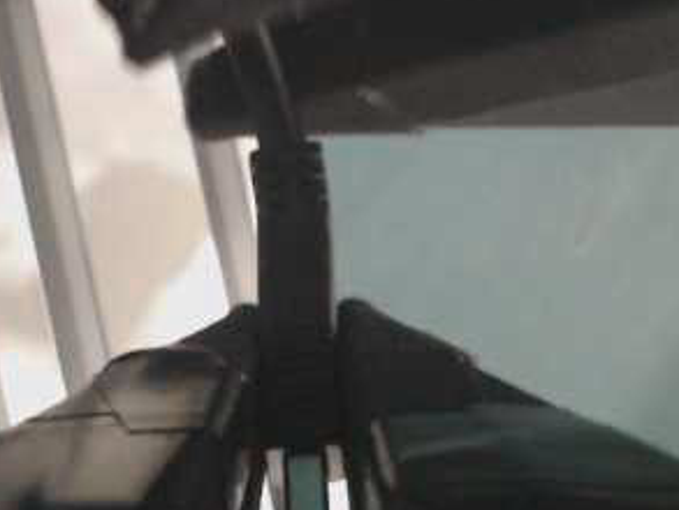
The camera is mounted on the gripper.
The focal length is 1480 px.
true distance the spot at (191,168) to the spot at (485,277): 8.5 centimetres
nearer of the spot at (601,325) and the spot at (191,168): the spot at (191,168)
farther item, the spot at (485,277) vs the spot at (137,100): the spot at (485,277)
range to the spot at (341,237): 27.4 centimetres
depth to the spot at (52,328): 21.0 centimetres
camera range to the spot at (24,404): 20.5 centimetres
